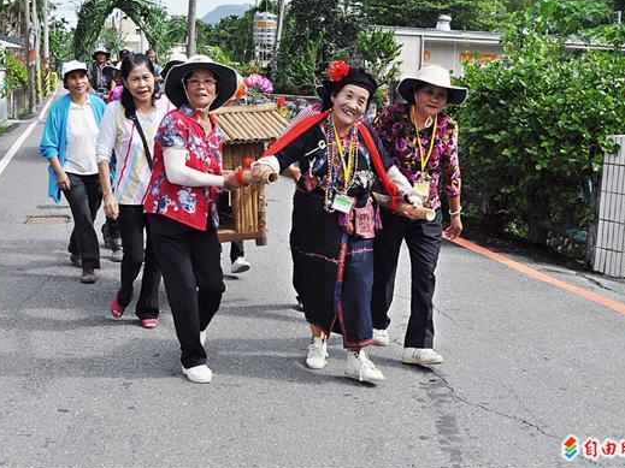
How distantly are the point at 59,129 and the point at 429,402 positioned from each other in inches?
142

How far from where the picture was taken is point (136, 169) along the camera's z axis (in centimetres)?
534

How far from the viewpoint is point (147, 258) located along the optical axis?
5.46m

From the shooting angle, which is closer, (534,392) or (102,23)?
(534,392)

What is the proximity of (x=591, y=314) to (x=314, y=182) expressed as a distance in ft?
8.25

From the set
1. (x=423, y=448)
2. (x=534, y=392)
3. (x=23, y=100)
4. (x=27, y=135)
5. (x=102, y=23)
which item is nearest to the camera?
(x=423, y=448)

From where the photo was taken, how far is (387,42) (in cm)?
2936

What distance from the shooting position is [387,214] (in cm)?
482

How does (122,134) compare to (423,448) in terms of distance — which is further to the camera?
(122,134)

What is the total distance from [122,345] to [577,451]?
8.57 ft

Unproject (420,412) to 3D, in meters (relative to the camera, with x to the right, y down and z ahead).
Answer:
(0.52, 0.86, 4.19)

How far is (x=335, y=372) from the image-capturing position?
4.73 meters

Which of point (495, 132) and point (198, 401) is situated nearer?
point (198, 401)

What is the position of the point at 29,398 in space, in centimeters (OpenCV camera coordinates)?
(-133, 77, 409)

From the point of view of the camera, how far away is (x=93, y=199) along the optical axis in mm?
6801

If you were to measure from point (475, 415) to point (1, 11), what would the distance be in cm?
2556

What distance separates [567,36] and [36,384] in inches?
249

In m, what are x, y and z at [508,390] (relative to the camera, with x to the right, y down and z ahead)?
(1.01, 0.81, 4.50)

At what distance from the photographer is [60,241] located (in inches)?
319

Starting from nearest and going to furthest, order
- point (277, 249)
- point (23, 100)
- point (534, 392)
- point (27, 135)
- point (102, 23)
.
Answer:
1. point (534, 392)
2. point (277, 249)
3. point (102, 23)
4. point (27, 135)
5. point (23, 100)

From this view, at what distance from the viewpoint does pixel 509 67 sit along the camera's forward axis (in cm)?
826

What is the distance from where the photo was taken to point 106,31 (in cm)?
1340

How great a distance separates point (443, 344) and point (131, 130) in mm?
2302
